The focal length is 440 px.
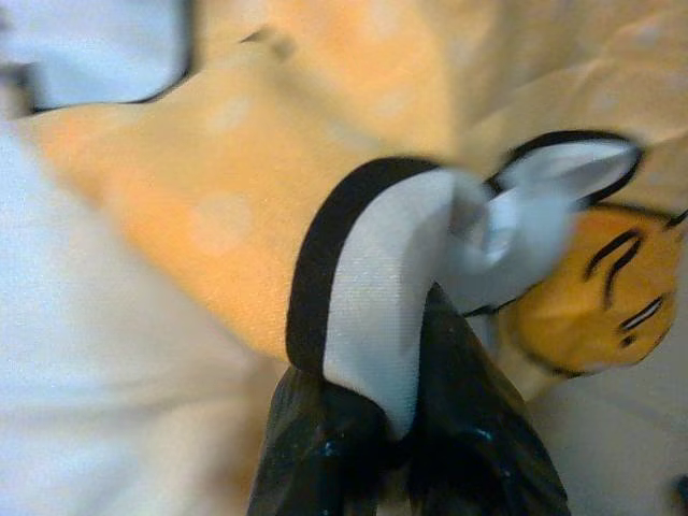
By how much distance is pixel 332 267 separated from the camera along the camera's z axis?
0.06m

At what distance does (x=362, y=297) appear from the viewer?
0.06 metres

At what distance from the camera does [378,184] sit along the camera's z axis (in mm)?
67

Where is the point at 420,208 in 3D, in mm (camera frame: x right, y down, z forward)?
(12, -8, 69)

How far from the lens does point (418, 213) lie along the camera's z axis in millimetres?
68

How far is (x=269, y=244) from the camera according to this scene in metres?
0.07

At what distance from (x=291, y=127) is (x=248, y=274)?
32 millimetres

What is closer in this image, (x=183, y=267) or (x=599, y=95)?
(x=183, y=267)

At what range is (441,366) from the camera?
0.202 feet

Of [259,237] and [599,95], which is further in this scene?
[599,95]

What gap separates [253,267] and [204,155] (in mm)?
25

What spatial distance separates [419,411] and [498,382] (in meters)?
0.01

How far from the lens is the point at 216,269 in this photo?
0.221ft

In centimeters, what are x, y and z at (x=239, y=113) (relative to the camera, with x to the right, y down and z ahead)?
(-2.1, -2.9, 8.6)

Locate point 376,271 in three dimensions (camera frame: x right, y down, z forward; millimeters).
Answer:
(4, 2, 61)

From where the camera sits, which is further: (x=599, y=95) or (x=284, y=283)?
(x=599, y=95)

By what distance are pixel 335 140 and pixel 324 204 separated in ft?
0.07

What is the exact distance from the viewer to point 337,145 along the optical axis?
3.13 inches

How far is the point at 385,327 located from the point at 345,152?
0.111 feet

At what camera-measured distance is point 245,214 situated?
0.226 feet

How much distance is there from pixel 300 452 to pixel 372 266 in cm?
2.6
